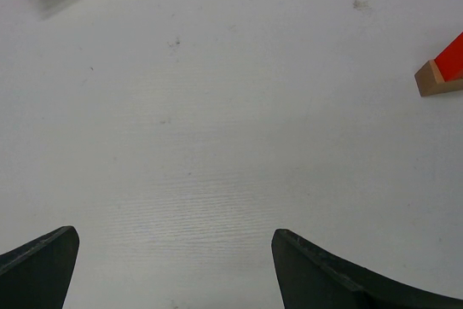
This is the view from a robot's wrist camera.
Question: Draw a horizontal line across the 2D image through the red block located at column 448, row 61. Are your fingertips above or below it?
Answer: Below.

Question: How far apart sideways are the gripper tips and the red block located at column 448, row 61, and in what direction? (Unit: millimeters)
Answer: Right: 230 millimeters.

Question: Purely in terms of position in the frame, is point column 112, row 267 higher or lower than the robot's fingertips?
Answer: Lower.

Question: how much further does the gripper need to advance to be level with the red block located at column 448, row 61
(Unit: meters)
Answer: Around 0.189 meters.

